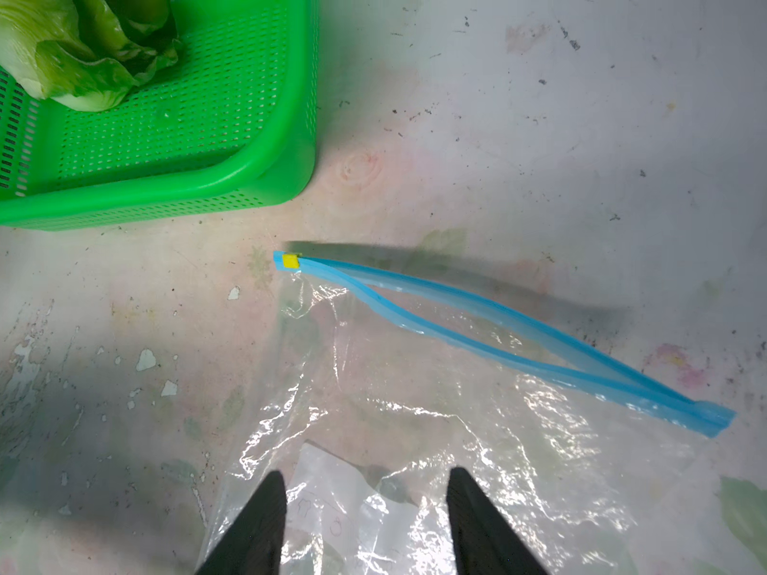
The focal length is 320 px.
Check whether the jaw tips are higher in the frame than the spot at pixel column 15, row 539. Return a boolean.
True
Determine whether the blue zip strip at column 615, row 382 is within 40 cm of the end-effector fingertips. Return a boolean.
True
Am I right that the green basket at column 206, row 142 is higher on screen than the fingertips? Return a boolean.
True
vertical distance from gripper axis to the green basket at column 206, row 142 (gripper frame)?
Up 7.5 cm
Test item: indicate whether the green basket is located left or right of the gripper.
Left
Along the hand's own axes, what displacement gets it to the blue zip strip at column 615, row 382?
Right 15.3 cm, down 4.1 cm, forward 9.2 cm
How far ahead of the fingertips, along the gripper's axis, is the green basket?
26.2 cm
